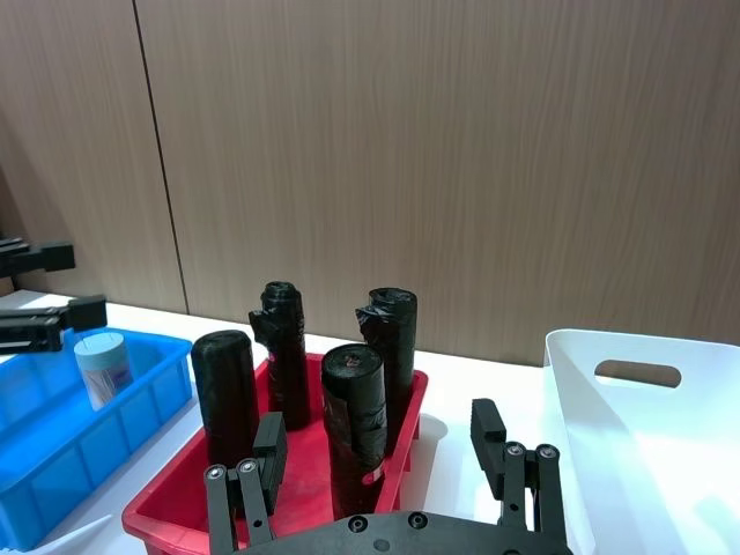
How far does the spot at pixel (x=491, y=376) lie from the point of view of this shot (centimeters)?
~59.2cm

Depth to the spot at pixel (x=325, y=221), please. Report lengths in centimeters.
~63.1cm

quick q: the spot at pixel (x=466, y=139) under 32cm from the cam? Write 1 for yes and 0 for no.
0

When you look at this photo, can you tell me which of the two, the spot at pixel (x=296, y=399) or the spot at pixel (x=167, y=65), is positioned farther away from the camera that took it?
The spot at pixel (x=167, y=65)

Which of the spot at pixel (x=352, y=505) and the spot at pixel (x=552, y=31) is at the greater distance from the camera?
The spot at pixel (x=552, y=31)

